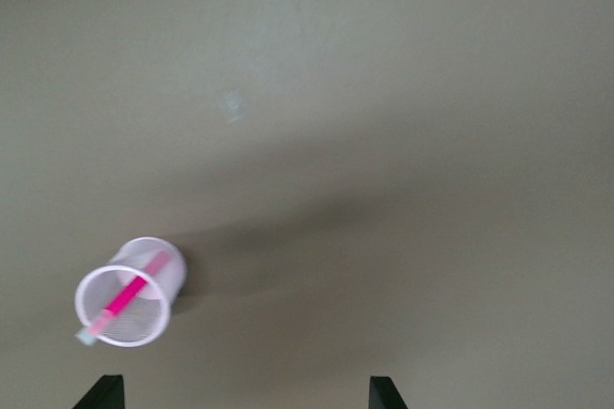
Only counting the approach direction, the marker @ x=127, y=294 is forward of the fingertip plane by 10.5 inches.
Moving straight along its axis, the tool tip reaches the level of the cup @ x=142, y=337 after 10.0 inches.
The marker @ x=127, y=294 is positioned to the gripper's left.
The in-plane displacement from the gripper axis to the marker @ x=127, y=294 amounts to 5.7 inches to the left and 1.2 inches down.
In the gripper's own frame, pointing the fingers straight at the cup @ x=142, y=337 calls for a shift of 4.9 inches to the left and 2.8 inches down.
